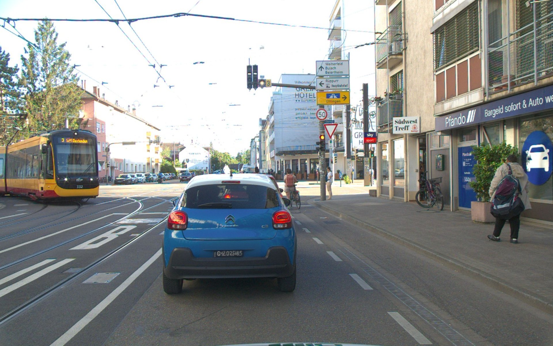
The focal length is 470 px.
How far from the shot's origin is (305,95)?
74.4m

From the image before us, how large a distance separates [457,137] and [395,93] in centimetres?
491

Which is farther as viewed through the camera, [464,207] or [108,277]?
[464,207]

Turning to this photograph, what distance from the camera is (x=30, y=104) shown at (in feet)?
179

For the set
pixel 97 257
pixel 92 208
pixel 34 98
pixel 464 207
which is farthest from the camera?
pixel 34 98

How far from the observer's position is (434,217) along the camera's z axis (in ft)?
42.8

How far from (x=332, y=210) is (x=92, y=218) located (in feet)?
28.0

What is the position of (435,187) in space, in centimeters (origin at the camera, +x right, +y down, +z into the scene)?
(521, 56, 1568)

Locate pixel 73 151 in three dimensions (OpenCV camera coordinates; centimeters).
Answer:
(-1008, -85, 2257)

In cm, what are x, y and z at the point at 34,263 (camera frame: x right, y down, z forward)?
(-423, 152, 799)

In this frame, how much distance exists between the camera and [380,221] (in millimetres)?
12933

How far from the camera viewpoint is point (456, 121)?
13.6m

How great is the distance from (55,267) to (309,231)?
650cm

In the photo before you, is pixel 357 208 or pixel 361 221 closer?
pixel 361 221

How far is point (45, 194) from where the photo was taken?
2251 centimetres

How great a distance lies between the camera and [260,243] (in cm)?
553

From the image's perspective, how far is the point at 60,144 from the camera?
72.2 ft

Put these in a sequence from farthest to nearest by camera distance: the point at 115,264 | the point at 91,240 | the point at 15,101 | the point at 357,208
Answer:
the point at 15,101 → the point at 357,208 → the point at 91,240 → the point at 115,264

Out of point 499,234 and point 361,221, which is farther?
point 361,221

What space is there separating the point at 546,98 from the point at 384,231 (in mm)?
4414

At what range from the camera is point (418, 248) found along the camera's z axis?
352 inches

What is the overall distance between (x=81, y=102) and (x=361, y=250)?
56420 mm

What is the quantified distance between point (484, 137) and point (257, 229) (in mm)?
9790
